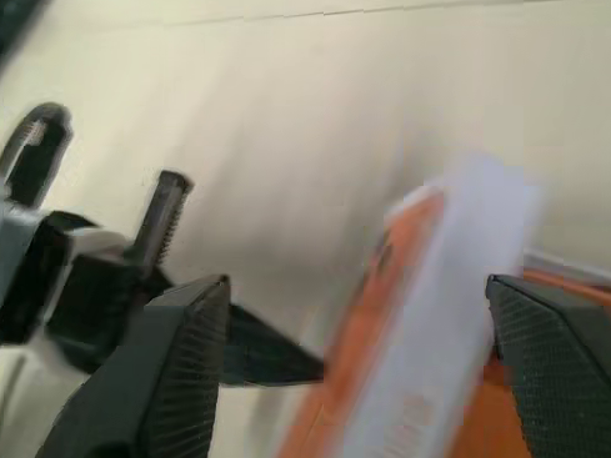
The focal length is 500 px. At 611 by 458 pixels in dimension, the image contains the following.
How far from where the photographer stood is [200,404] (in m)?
0.079

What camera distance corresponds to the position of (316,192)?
0.968ft

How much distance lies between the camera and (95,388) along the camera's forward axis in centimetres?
6.3

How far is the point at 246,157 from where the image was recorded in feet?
1.138

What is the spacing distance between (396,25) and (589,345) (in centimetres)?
29.4

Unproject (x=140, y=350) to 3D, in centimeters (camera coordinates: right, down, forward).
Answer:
(-2.3, 1.7, 6.9)

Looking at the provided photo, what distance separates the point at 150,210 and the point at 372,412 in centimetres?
10.5

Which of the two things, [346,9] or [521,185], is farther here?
[346,9]

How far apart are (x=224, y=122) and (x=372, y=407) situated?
29.5cm

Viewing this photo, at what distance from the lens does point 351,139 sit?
0.299 metres

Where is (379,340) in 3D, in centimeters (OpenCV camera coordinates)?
(2.0, 3.1, 13.5)

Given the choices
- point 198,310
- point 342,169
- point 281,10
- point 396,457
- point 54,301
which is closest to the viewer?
point 198,310

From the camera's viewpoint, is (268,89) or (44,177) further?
(268,89)

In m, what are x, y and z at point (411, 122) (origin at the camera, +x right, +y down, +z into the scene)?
(0.060, -0.060, 0.279)

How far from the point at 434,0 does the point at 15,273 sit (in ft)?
0.936

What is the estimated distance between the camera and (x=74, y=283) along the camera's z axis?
0.179m

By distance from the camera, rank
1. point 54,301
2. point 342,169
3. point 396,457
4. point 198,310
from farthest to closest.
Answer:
1. point 342,169
2. point 54,301
3. point 396,457
4. point 198,310

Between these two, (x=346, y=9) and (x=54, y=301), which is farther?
(x=346, y=9)

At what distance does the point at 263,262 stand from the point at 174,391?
228 millimetres

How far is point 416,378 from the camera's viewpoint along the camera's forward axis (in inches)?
5.01

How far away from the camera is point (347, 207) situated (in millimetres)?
277

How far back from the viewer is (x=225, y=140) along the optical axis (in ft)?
1.212

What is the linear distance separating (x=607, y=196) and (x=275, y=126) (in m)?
0.213
